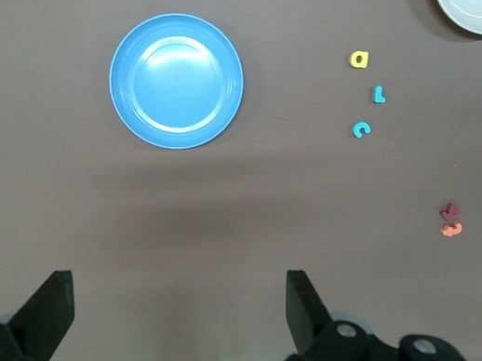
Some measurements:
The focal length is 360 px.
how far is the blue plate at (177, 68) away from the gripper tips
(in cm)
Answer: About 41.9 cm straight-line.
